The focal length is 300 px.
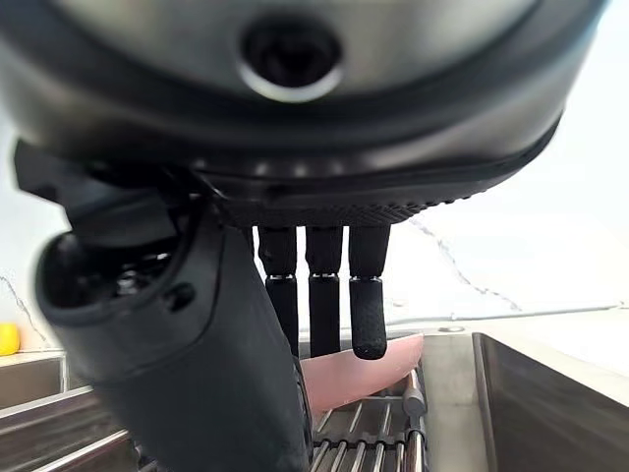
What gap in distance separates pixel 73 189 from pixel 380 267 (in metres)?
0.123

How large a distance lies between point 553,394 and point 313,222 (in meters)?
0.156

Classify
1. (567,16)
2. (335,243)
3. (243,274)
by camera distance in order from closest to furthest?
(567,16), (243,274), (335,243)

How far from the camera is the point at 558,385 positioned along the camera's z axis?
144 mm

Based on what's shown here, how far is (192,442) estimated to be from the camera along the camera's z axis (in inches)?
2.51

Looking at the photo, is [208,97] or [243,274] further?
[243,274]

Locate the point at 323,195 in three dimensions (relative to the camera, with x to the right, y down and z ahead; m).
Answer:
(0.002, -0.012, 0.066)

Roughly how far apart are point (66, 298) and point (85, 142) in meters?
0.028

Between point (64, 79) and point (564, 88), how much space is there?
83 millimetres

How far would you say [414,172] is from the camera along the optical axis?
6.2 centimetres

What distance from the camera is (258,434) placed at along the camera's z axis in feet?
0.235

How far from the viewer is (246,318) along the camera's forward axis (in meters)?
0.068

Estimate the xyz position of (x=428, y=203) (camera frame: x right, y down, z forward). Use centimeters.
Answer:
(2.7, -1.1, 7.1)

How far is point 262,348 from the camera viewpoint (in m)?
0.073

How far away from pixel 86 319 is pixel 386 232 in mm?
113

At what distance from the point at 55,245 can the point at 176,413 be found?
0.041 meters

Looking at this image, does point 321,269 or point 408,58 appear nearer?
point 408,58

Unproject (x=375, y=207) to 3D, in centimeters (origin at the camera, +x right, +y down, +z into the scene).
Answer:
(1.7, -1.1, 8.2)

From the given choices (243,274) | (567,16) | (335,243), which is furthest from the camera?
(335,243)

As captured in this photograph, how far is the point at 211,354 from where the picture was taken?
61 mm

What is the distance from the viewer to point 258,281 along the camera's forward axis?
0.249 ft

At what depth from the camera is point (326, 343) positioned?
152mm

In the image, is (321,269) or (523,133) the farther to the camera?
(321,269)
